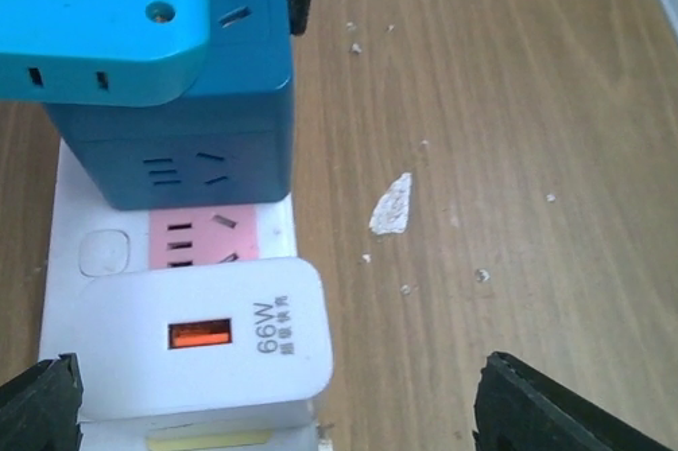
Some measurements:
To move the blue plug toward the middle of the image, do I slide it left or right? right
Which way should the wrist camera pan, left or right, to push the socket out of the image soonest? right
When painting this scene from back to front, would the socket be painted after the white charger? no
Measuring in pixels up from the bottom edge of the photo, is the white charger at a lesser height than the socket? yes
